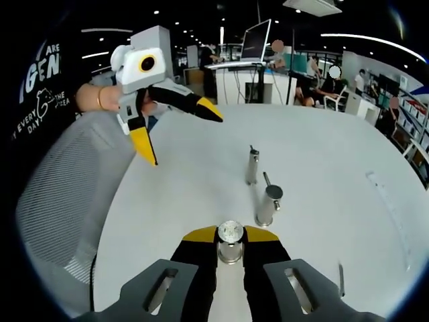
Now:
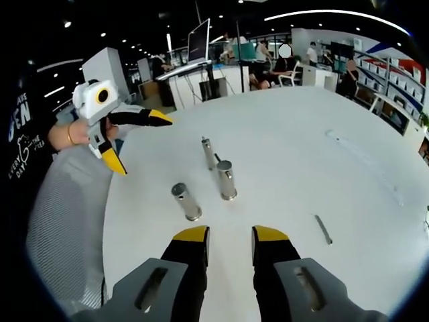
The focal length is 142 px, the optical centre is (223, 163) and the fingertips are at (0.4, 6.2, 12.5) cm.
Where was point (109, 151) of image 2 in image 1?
[141, 130]
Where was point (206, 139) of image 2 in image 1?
[255, 151]
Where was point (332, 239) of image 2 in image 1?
[345, 293]
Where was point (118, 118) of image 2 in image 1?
[159, 94]
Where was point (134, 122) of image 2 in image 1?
[177, 105]
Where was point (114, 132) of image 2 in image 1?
[150, 108]
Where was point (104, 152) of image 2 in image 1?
[134, 130]
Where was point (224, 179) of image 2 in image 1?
[268, 206]
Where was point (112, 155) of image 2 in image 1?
[143, 137]
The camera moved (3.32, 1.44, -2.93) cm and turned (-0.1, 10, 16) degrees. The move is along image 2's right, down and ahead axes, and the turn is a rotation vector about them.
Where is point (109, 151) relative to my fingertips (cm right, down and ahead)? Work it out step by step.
Match in image 1: (141, 130)
Lens distortion: too large to triangulate
Estimated depth ≈ 16.4 cm
Right of the camera ≈ -17.3 cm
Down from the camera ≈ -1.8 cm
Offset = (right, down, depth) - fingertips = (-17.3, -1.8, 16.4) - (0.4, 6.2, 12.5) = (-17.7, -8.0, 3.9) cm
Between the fingers? no
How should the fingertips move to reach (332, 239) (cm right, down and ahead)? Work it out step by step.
Match in image 1: (345, 293)
Lens distortion: too large to triangulate
Estimated depth ≈ 13.3 cm
Right of the camera ≈ 15.4 cm
Down from the camera ≈ 10.8 cm
Offset = (right, down, depth) - fingertips = (15.4, 10.8, 13.3) - (0.4, 6.2, 12.5) = (15.0, 4.6, 0.8) cm
Between the fingers? no
